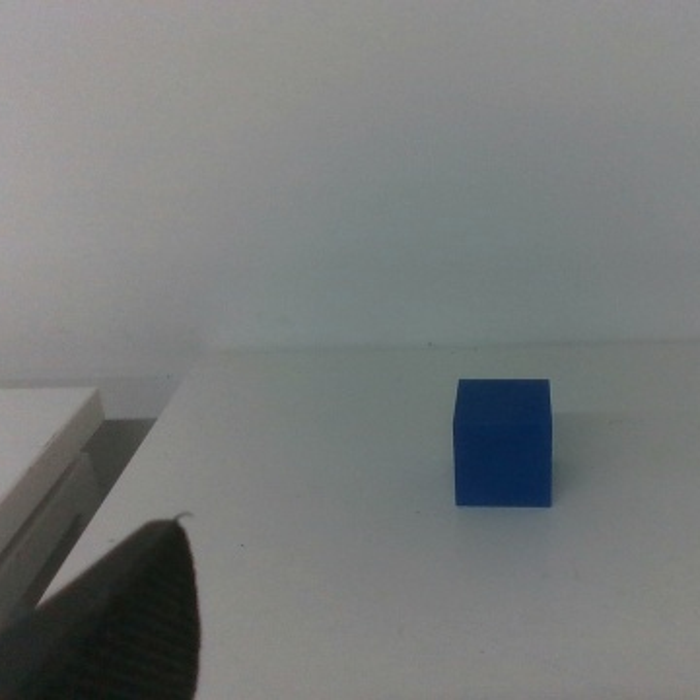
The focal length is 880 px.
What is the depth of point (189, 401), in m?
0.58
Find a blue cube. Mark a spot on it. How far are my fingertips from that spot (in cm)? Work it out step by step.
Where the fingertips would meet: at (464, 579), depth ≈ 11.9 cm
Blue cube: at (506, 442), depth ≈ 43.6 cm
Forward = object depth − fingertip depth = 43.6 − 11.9 = 31.7 cm
Right of the fingertips ≈ 3.2 cm
Down from the fingertips ≈ 1.4 cm
Total distance = √(forward² + right² + down²) = √(31.7² + 3.2² + 1.4²) = 31.9 cm
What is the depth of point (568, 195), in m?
0.58
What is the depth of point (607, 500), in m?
0.46
